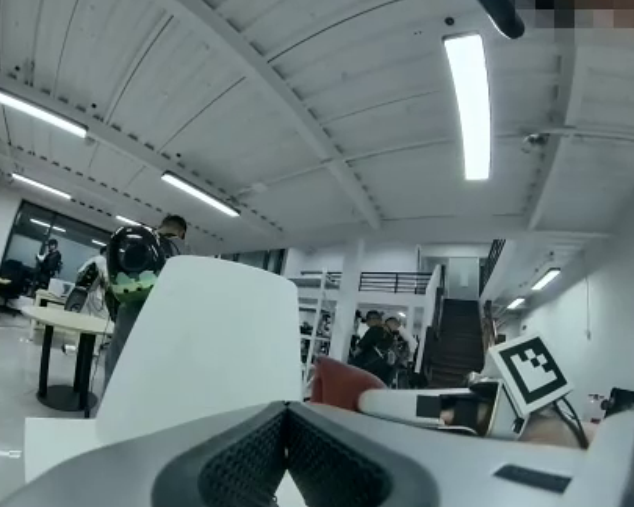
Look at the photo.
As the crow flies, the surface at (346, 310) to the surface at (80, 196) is 5.53 meters.
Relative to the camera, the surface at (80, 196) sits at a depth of 3.37 meters.
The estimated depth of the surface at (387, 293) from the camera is 7.42 meters.
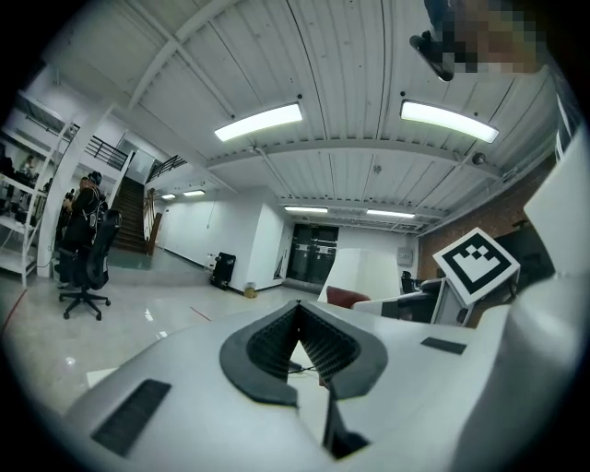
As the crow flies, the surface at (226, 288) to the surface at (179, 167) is 3.86 meters.
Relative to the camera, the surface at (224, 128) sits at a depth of 1.39 meters.
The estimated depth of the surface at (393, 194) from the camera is 2.77 meters.
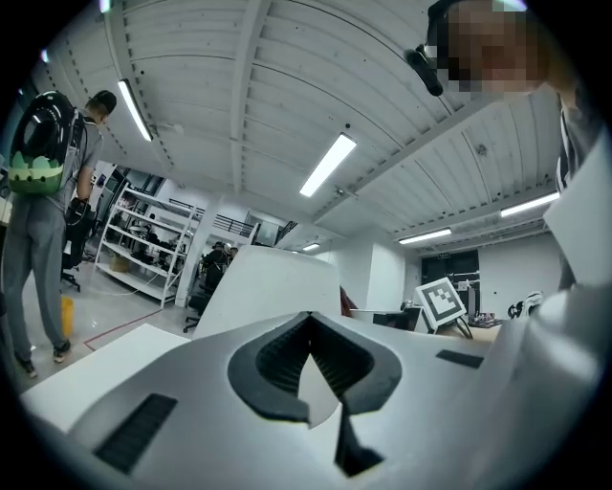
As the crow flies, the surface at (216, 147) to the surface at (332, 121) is 2.02 meters.
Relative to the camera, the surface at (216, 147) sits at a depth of 2.04 meters.
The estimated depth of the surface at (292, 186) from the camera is 2.77 meters.
